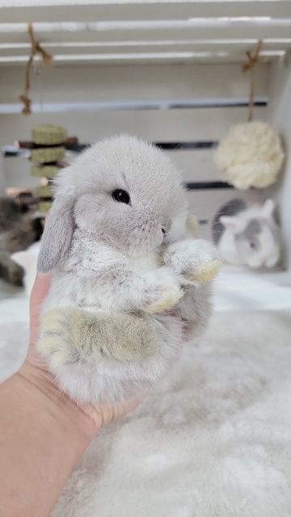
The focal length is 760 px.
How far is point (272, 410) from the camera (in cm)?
53.7
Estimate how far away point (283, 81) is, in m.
0.80
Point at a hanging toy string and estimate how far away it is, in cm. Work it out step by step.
Pixel: (28, 69)
Opposite edges: (24, 114), (31, 24)
Size in pixels = sqrt((31 - 24)^2 + (114 - 24)^2) = 90 px
Real size: about 8.8 cm
Depth = focal length * real size / size in pixels = 760 * 8.8 / 90 = 74.3 cm
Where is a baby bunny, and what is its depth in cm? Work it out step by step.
Pixel: (120, 272)
Opposite edges: (110, 401), (129, 139)
Size in pixels = sqrt((129 - 110)^2 + (401 - 139)^2) = 263 px
Real size: about 15.0 cm
Depth = focal length * real size / size in pixels = 760 * 15.0 / 263 = 43.3 cm
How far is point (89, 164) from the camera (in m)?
0.44
